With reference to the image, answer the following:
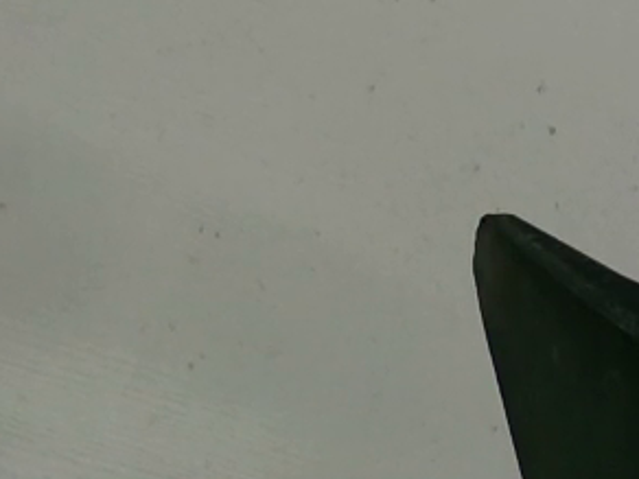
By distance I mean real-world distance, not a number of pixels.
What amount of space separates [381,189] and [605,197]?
0.166 metres

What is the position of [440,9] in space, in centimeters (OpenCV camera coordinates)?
(7.1, -13.4, 49.3)

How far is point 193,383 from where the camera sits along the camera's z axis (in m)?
0.361

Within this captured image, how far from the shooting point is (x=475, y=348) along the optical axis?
447mm

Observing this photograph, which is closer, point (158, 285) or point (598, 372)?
point (598, 372)

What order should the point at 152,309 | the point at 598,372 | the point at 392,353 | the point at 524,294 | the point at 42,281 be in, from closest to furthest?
the point at 598,372 → the point at 524,294 → the point at 42,281 → the point at 152,309 → the point at 392,353

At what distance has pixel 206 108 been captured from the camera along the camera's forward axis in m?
0.394

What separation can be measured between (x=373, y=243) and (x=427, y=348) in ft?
0.188

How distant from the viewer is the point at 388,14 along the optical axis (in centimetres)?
46.9

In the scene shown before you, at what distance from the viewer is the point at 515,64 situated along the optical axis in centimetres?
51.4

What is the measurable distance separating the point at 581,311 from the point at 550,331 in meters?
0.012

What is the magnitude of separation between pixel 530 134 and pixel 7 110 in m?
0.302

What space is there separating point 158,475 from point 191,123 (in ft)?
0.498

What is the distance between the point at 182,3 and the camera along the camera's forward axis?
0.400 metres

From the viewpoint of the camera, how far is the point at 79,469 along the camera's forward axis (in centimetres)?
32.9

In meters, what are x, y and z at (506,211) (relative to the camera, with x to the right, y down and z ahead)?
(0.103, -0.017, 0.481)

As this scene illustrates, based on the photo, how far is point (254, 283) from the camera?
1.271ft

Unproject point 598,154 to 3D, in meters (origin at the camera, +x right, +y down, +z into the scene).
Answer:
(0.171, -0.053, 0.534)

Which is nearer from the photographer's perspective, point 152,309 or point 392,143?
point 152,309

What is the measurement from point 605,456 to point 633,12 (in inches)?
21.84

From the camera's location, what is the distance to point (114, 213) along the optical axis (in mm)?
358

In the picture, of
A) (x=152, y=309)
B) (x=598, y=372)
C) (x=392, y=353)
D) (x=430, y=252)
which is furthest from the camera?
(x=430, y=252)

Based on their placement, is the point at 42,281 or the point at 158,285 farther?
the point at 158,285
